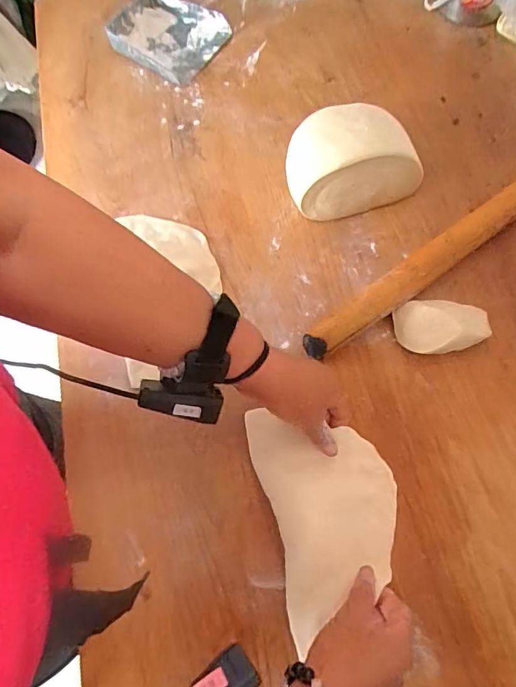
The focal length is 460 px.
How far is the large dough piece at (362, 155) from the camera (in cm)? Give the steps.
Endpoints: (284, 163), (422, 163)
Actual size ≈ 17.1 cm
Apparent size = 422 - 284 = 138 px
Depth = focal length * actual size / apparent size = 460 * 17.1 / 138 = 57.0 cm
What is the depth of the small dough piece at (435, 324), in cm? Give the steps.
Endpoints: (393, 327), (490, 327)
Actual size ≈ 10.6 cm
Apparent size = 490 - 393 = 97 px
Depth = focal length * actual size / apparent size = 460 * 10.6 / 97 = 50.3 cm
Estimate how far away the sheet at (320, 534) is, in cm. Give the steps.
Endpoints: (248, 410), (304, 658)
Actual size ≈ 24.5 cm
Apparent size = sqrt((304 - 248)^2 + (658 - 410)^2) = 254 px
Depth = focal length * actual size / apparent size = 460 * 24.5 / 254 = 44.4 cm
